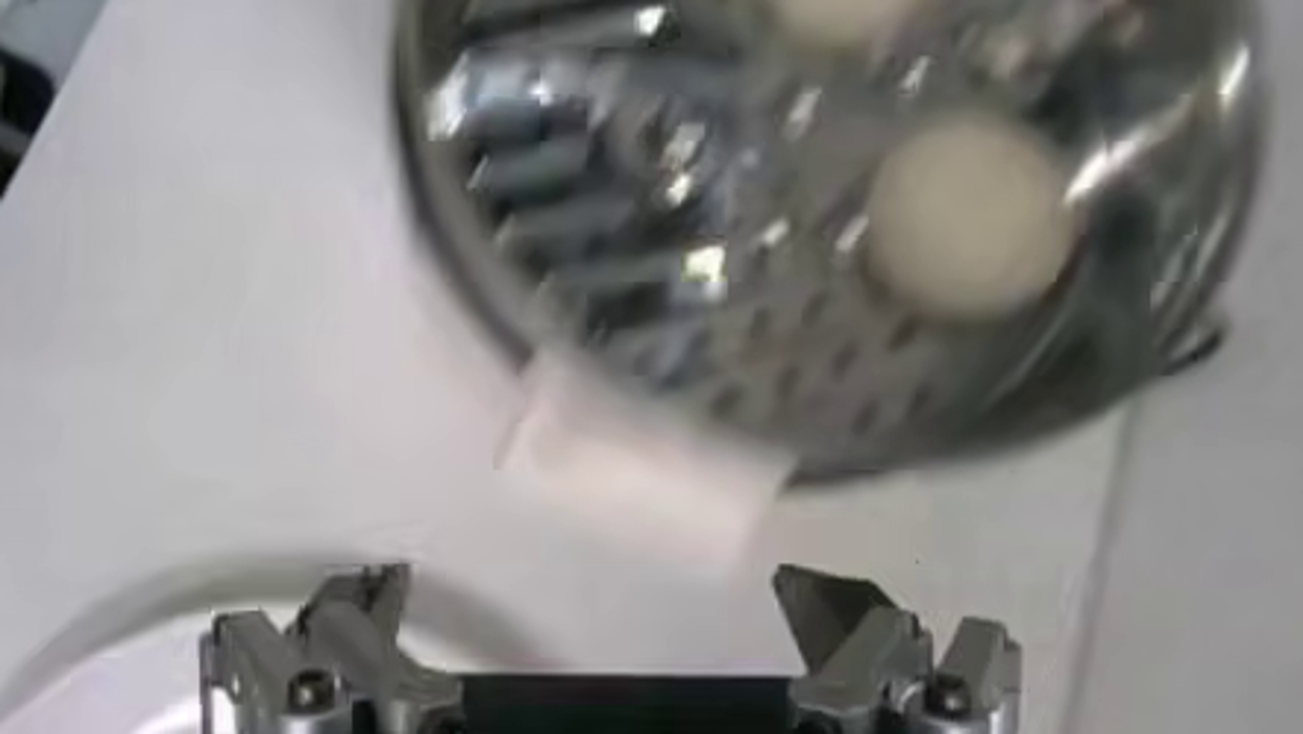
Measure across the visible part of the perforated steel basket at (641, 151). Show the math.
Real size: about 28.8 cm
Edge pixels: (406, 145), (1257, 145)
Size in the image = 1257 - 406 = 851 px
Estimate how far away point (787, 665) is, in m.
0.478
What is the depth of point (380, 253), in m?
0.486
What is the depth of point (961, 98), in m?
0.389
